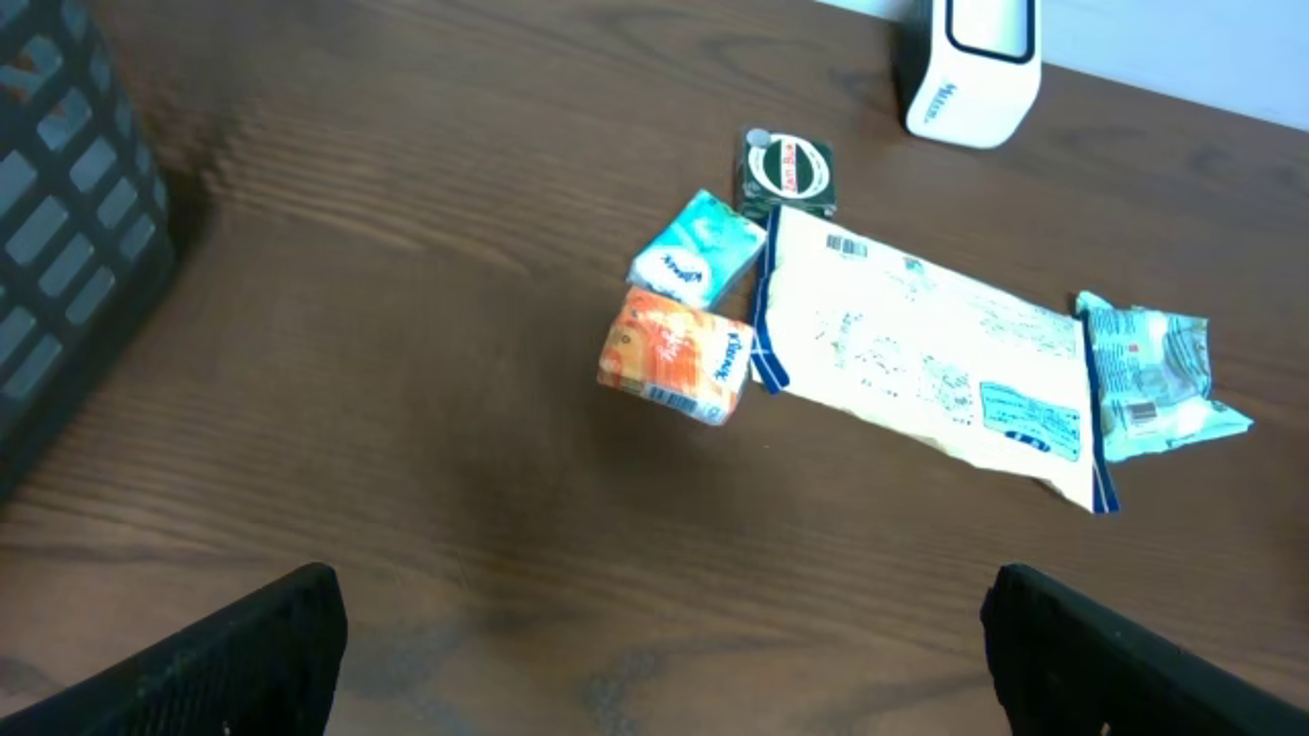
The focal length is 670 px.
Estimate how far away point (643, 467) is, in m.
0.346
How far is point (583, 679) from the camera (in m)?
0.295
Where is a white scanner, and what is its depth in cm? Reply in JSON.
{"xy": [970, 39], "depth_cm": 47.4}
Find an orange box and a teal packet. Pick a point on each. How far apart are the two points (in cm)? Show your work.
Orange box: at (675, 358), depth ≈ 34.7 cm
Teal packet: at (688, 266), depth ≈ 37.2 cm
Gap across the image ≈ 5.2 cm
Depth gap = 37.2 - 34.7 = 2.5 cm
Straight-line distance = sqrt(gap across the image^2 + depth gap^2) = sqrt(5.2^2 + 2.5^2) = 5.8 cm
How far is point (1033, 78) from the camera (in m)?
0.473
